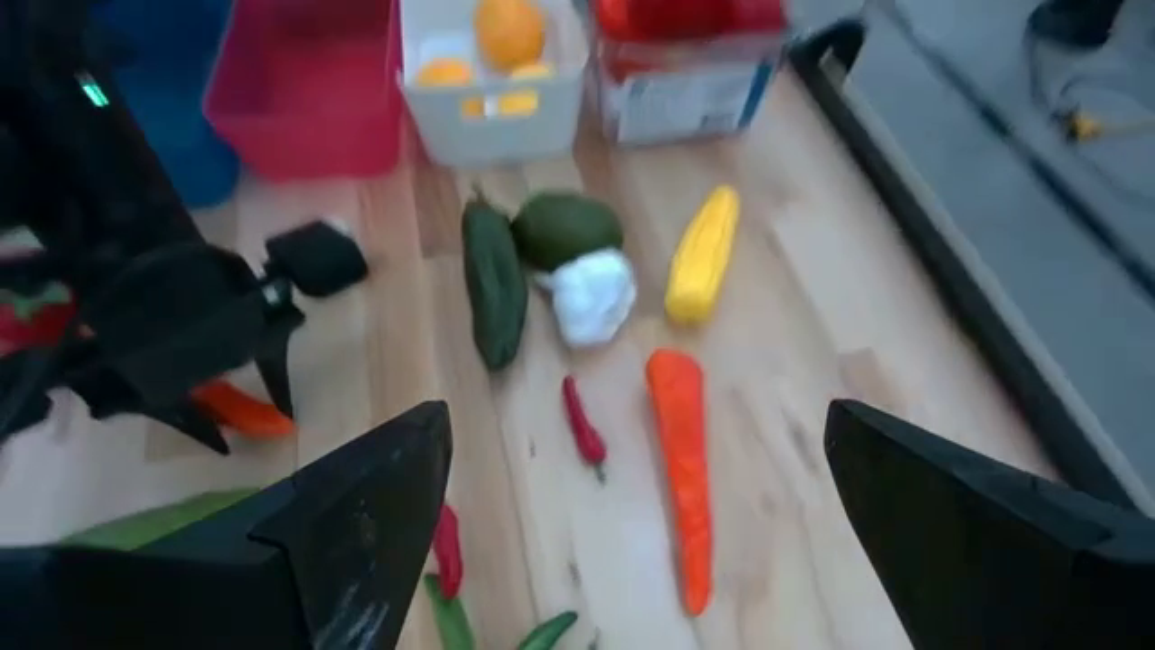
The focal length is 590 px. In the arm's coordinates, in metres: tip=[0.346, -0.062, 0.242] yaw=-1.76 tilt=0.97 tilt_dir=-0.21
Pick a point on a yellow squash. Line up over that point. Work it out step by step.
Yellow squash: at (704, 253)
Where the gripper would land: (591, 629)
Offset right in the image ≈ 0.074 m
Offset up in the image ≈ 0.218 m
Image right, in the arm's axes = (cos(yaw), sin(yaw)) = (cos(-1.76), sin(-1.76)) = (-0.188, -0.982)
Image up, in the arm's axes = (-sin(yaw), cos(yaw)) = (0.982, -0.188)
Move = offset right × image right + offset up × image up = 0.074 × (-0.188, -0.982) + 0.218 × (0.982, -0.188) = (0.200, -0.114) m
Goal = tip + move = (0.346, -0.062) + (0.200, -0.114) = (0.546, -0.176) m
Distance to move = √(0.200² + (-0.114)²) = 0.230 m
Lined up before the move (within 0.02 m)? 0.230 ≥ 0.02, so no
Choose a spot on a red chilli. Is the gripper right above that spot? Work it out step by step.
Red chilli: at (583, 427)
Where the gripper would land: (591, 629)
Offset right in the image ≈ -0.004 m
Offset up in the image ≈ 0.108 m
Image right, in the arm's axes = (cos(yaw), sin(yaw)) = (cos(-1.76), sin(-1.76)) = (-0.188, -0.982)
Image up, in the arm's axes = (-sin(yaw), cos(yaw)) = (0.982, -0.188)
Move = offset right × image right + offset up × image up = -0.004 × (-0.188, -0.982) + 0.108 × (0.982, -0.188) = (0.107, -0.016) m
Goal = tip + move = (0.346, -0.062) + (0.107, -0.016) = (0.453, -0.078) m
Distance to move = √(0.107² + (-0.016)²) = 0.108 m
Lined up (within 0.02 m)? 0.108 ≥ 0.02, so no
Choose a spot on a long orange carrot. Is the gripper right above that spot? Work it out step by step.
Long orange carrot: at (679, 470)
Where the gripper would land: (591, 629)
Offset right in the image ≈ 0.048 m
Offset up in the image ≈ 0.076 m
Image right, in the arm's axes = (cos(yaw), sin(yaw)) = (cos(-1.76), sin(-1.76)) = (-0.188, -0.982)
Image up, in the arm's axes = (-sin(yaw), cos(yaw)) = (0.982, -0.188)
Move = offset right × image right + offset up × image up = 0.048 × (-0.188, -0.982) + 0.076 × (0.982, -0.188) = (0.066, -0.061) m
Goal = tip + move = (0.346, -0.062) + (0.066, -0.061) = (0.412, -0.123) m
Distance to move = √(0.066² + (-0.061)²) = 0.090 m
Lined up (within 0.02 m)? 0.090 ≥ 0.02, so no
